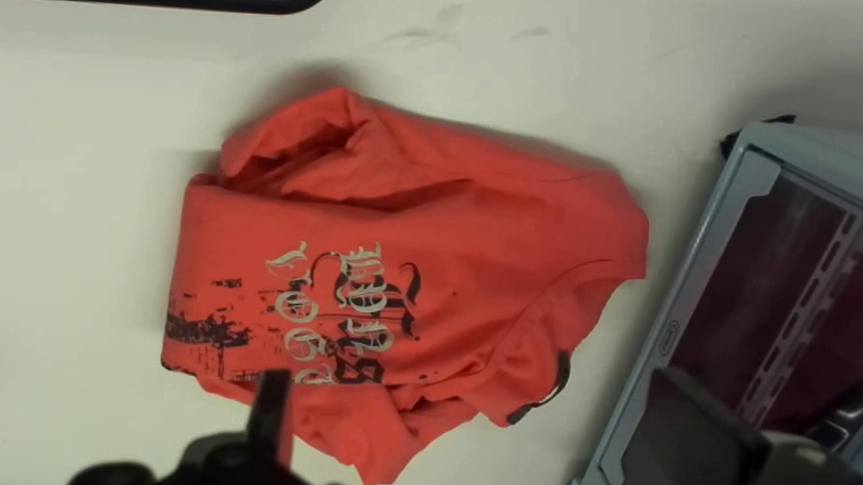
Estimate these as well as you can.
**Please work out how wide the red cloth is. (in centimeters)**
around 26.9 centimetres

